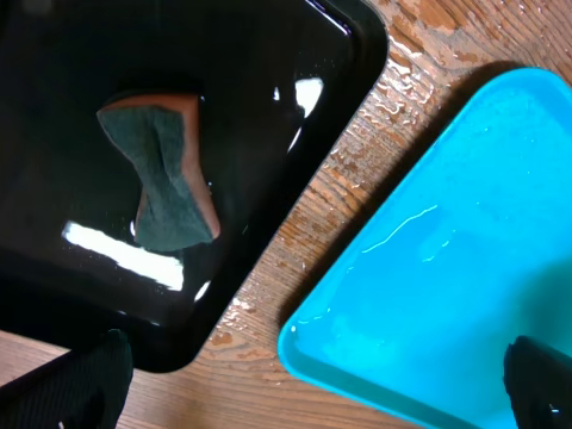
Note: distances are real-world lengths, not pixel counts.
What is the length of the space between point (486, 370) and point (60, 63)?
437 mm

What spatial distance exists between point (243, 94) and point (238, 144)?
0.103ft

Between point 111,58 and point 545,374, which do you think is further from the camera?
point 111,58

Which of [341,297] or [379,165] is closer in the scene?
[379,165]

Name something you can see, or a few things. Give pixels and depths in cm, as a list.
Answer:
- sponge [161,173]: 22.4 cm
- teal tray [509,238]: 30.8 cm

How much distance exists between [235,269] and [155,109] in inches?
4.85

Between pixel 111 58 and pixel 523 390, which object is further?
pixel 111 58

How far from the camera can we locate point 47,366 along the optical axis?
0.250 feet

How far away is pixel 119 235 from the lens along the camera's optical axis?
0.27 m

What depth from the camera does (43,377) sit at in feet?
0.23

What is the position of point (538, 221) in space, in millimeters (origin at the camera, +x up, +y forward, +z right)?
(-5, 303, 210)

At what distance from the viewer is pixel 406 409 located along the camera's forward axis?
1.236 feet

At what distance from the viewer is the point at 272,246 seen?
11.45 inches

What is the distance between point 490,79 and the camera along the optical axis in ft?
0.83

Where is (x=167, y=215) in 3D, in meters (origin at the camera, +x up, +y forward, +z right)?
(0.000, 0.235, -0.069)

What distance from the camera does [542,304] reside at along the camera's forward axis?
0.35m

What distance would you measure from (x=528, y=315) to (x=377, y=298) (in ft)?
0.53

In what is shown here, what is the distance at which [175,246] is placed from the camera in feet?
0.81
